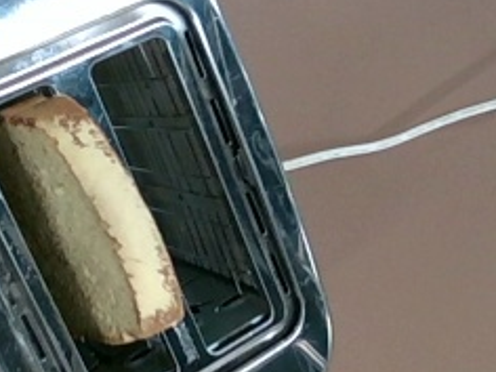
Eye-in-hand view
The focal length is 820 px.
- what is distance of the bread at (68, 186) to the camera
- Roughly 30.7 cm.
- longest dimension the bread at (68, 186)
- Roughly 10.2 cm.
